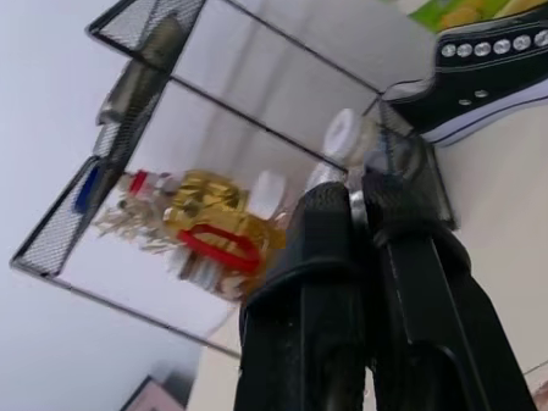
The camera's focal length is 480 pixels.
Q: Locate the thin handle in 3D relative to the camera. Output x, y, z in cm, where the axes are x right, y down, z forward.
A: (-6.1, 12.6, 54.7)
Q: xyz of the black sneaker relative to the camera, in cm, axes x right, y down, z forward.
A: (18.5, -7.4, 35.5)
